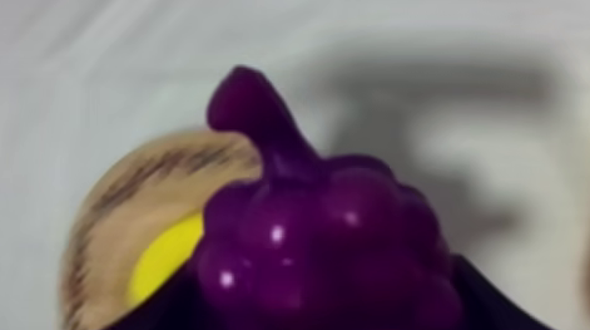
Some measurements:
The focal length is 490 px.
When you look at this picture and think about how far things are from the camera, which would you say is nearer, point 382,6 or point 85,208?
point 382,6
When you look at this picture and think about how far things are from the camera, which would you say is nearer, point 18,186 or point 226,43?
point 226,43
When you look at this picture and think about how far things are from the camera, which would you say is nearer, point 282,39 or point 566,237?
point 566,237
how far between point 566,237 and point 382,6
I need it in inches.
7.8
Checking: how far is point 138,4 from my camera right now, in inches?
15.2
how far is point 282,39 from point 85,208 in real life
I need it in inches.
8.4
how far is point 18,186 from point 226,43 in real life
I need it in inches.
10.0
